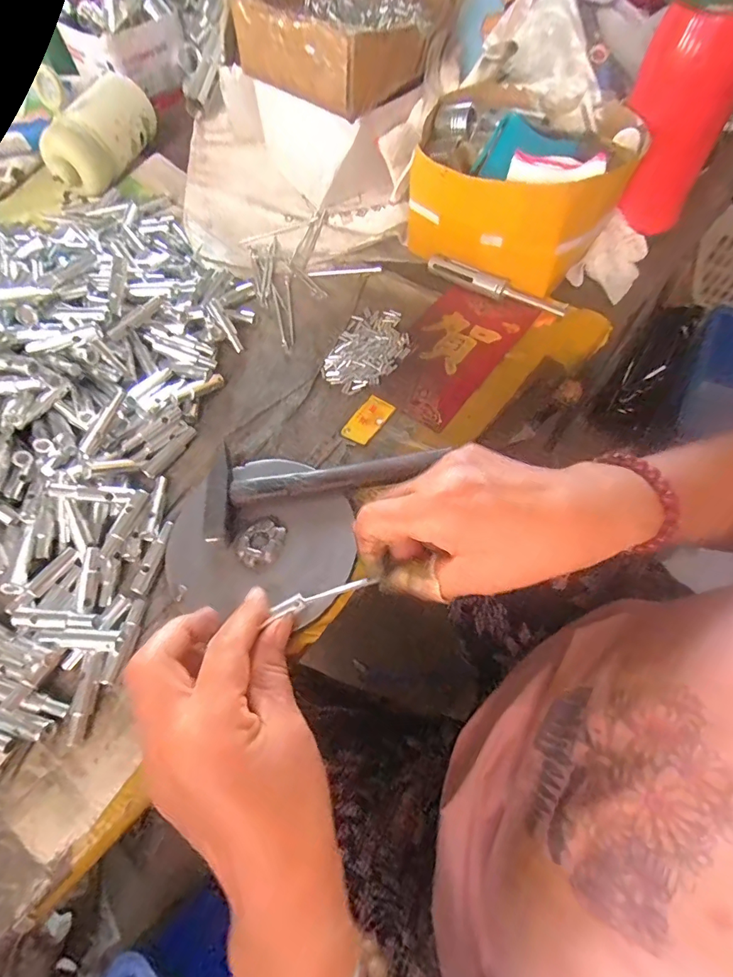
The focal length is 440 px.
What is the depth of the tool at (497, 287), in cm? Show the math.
Opposite edges: (427, 262), (564, 315)
Real size parallel to the image plane ≈ 13.5 cm
Size in pixels = √((564 − 427)² + (315 − 262)²) = 147 px
Distance from the camera = focal length × real size ÷ size in pixels = 440 × 13.5 ÷ 147 = 40.4 cm
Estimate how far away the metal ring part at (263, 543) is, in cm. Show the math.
Opposite edges: (234, 543), (284, 543)
Real size parallel to the image plane ≈ 3.4 cm
Size in pixels = 284 − 234 = 50 px
Distance from the camera = focal length × real size ÷ size in pixels = 440 × 3.4 ÷ 50 = 29.9 cm
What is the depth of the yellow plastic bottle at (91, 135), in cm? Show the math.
Opposite edges: (143, 91), (55, 179)
Real size parallel to the image plane ≈ 14.0 cm
Size in pixels = √((143 − 55)² + (179 − 91)²) = 124 px
Distance from the camera = focal length × real size ÷ size in pixels = 440 × 14.0 ÷ 124 = 49.7 cm
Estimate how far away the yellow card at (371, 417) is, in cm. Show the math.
Opposite edges: (384, 400), (350, 442)
Real size parallel to the image plane ≈ 4.3 cm
Size in pixels = √((384 − 350)² + (442 − 400)²) = 54 px
Distance from the camera = focal length × real size ÷ size in pixels = 440 × 4.3 ÷ 54 = 35.0 cm
